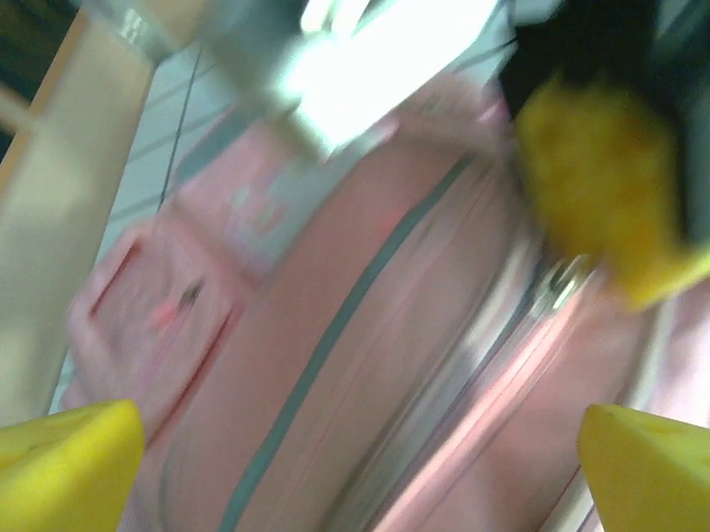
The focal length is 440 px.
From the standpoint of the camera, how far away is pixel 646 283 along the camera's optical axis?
10.4cm

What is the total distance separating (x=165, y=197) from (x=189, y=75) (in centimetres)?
22.3

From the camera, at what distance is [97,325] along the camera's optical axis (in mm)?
317

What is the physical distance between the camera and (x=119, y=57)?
26.07 inches

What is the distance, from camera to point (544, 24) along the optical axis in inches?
3.57

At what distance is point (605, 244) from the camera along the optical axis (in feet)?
0.36

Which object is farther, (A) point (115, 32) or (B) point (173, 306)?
(A) point (115, 32)

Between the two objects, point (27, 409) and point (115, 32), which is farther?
point (115, 32)

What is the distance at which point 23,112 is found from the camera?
518 millimetres

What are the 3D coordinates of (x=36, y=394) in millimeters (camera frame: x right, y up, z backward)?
(-330, -131, -452)

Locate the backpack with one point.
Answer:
(333, 333)

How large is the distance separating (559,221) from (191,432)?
0.19 m

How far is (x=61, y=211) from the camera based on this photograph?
1.726ft

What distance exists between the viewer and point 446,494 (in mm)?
144

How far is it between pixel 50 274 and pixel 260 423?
1.436 feet

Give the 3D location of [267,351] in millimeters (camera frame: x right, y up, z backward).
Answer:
(-39, -39, -203)

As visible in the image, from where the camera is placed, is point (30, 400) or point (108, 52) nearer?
point (30, 400)

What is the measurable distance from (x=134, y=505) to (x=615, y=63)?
0.869 feet
